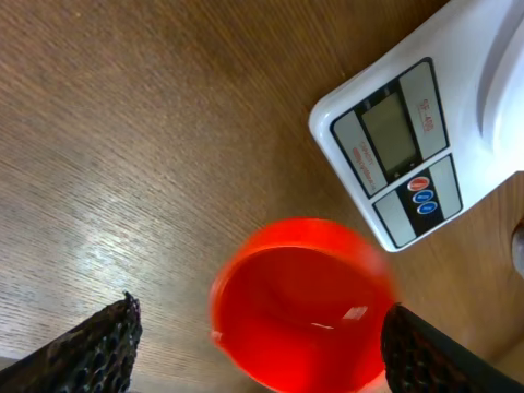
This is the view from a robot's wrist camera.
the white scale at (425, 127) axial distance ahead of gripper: 11.7 centimetres
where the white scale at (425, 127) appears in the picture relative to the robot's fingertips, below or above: above
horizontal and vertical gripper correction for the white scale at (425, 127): 8.6 centimetres right, 2.2 centimetres up
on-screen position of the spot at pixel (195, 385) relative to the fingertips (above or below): below
